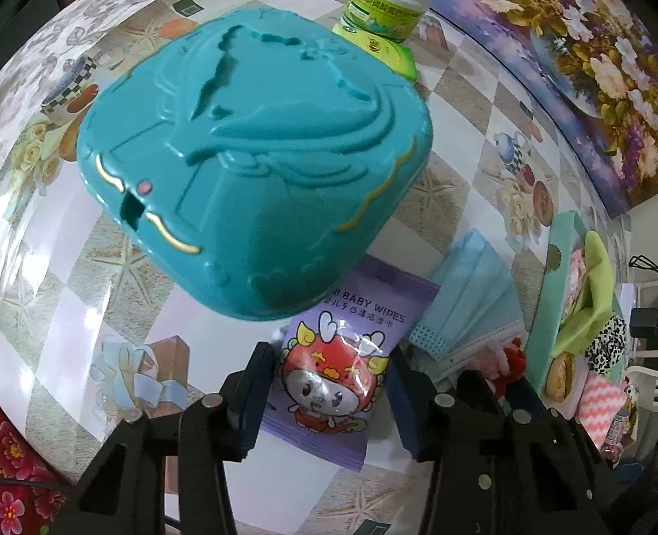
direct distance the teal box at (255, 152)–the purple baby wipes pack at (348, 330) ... 3.3in.
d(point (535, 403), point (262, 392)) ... 5.9in.
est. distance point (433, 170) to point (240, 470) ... 8.5in.
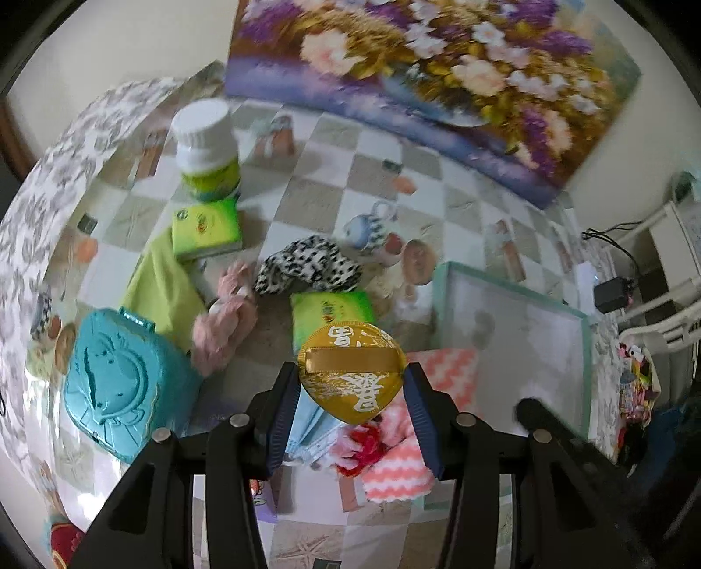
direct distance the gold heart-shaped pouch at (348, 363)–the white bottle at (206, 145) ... 7.6in.
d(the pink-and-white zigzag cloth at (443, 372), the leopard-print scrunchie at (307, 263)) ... 5.0in.
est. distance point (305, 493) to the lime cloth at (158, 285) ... 8.4in.
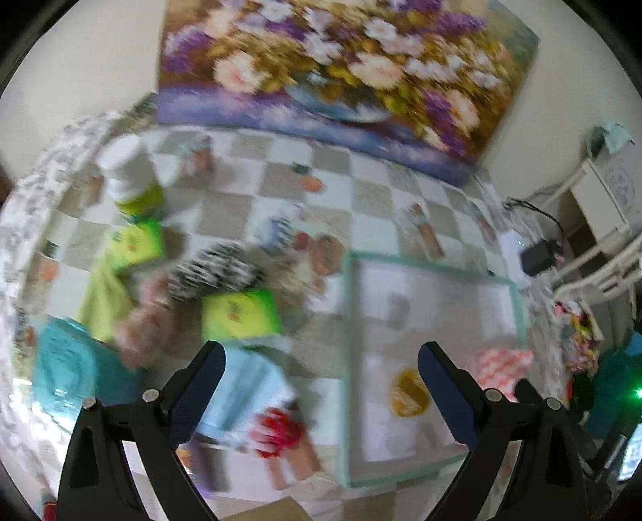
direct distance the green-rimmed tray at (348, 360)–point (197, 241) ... 8.0in.
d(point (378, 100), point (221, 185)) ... 10.5in.
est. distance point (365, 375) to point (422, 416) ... 3.4in.
